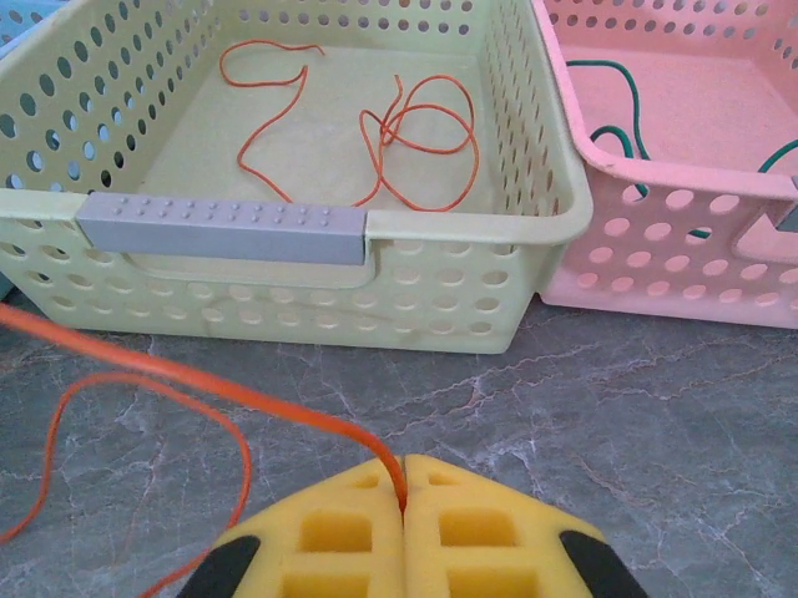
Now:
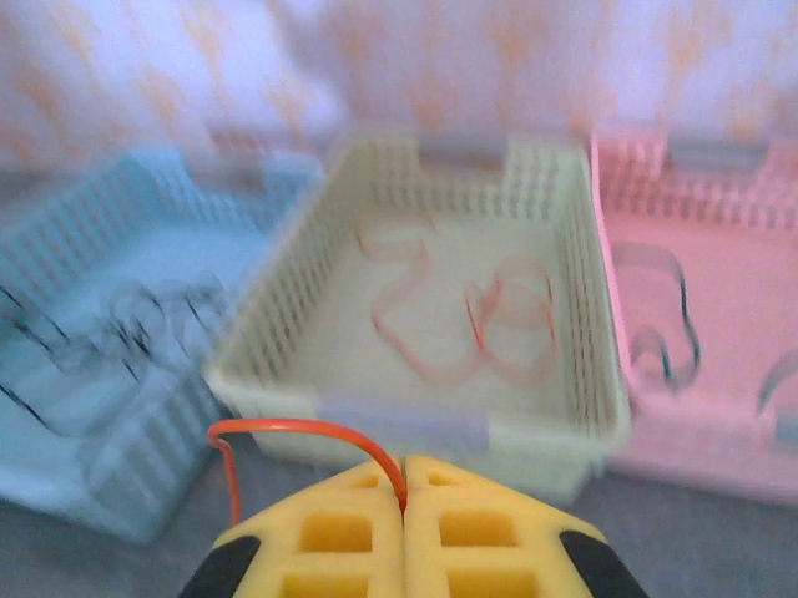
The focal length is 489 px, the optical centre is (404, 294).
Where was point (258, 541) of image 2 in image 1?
on the gripper
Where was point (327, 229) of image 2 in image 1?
[161, 33]
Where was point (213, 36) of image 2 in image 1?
out of view
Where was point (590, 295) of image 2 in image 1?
[522, 82]
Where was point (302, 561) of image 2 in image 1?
on the gripper
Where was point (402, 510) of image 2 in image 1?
on the gripper
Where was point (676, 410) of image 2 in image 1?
[657, 178]
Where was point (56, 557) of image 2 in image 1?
out of view
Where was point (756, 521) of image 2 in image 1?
[731, 354]
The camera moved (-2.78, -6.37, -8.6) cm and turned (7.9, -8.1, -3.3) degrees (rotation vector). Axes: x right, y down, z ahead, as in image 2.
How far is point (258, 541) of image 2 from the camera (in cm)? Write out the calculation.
In image 1: it moves with the camera, so can't triangulate
Depth by eye: about 6.3 cm
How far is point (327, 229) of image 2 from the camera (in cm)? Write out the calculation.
In image 1: (161, 33)
Lens distortion: small
Without the rotation = (161, 33) rotated by (-7.9, 8.1, 3.3) degrees = (265, 115)
Shift in y = 115 - 229 = -114 px
Pixels from centre = 115 - 294 = -179 px
Depth = (focal length * move down - pixels from centre * move ahead) / shift = (489 * (-6.37) - (-179) * (-8.6)) / (-114) = (-3114.93 - 1539.4) / (-114) = -4654.33 / (-114) = 40.8 cm
